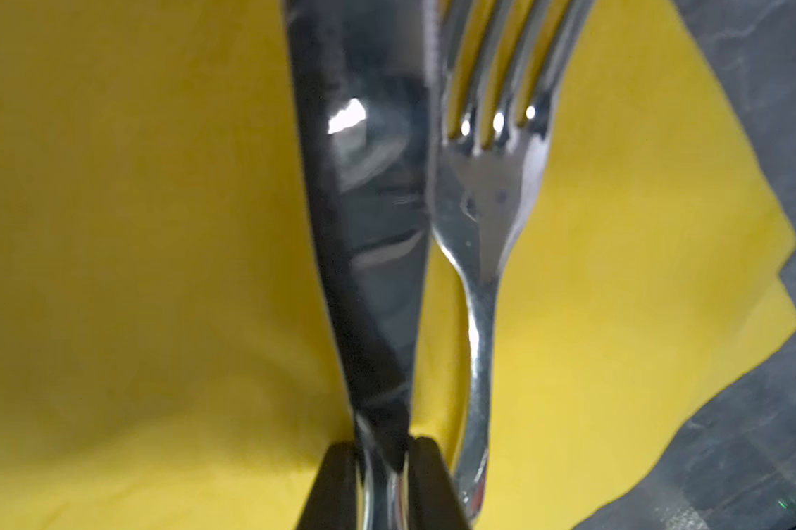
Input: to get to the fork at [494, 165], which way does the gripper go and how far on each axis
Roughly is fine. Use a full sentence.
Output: The arm brings its fingertips to the fork at [494, 165] by translating the gripper 2 centimetres to the right, 6 centimetres up and 1 centimetre forward.
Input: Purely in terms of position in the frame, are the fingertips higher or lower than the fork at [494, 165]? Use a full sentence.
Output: The fingertips are lower in the frame.
